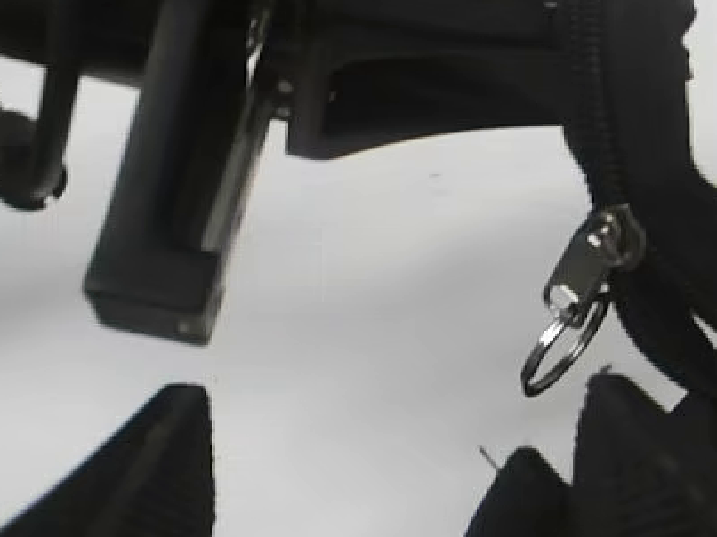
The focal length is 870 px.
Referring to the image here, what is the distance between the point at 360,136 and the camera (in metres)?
0.194

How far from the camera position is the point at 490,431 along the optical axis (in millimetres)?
350

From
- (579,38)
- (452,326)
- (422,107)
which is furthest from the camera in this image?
(452,326)

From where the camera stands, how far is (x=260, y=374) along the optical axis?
15.21 inches

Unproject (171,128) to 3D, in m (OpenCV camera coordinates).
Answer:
(-0.033, -0.025, 0.157)

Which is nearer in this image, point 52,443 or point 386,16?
point 386,16

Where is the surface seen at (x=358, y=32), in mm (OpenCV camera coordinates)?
(0, -47, 175)

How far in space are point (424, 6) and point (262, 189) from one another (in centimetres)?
27.8

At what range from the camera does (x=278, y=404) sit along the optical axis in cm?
37.7

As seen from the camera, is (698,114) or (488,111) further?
(698,114)

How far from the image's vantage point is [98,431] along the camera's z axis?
0.388 m

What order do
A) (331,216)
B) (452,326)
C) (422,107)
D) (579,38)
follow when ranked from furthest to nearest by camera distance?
(331,216) → (452,326) → (422,107) → (579,38)

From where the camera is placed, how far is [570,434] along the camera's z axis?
342mm

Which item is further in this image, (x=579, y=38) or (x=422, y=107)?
(x=422, y=107)

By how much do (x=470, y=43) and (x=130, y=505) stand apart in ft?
0.392

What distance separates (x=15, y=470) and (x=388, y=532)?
0.549 ft

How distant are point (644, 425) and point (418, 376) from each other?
0.271 metres

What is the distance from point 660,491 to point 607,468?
1.5 centimetres

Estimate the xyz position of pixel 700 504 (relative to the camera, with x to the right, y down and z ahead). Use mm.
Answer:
(33, 23, 84)

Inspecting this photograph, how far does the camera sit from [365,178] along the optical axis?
0.434 metres

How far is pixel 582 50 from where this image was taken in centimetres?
16.5

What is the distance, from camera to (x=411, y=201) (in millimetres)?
420

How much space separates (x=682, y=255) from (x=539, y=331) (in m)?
0.204
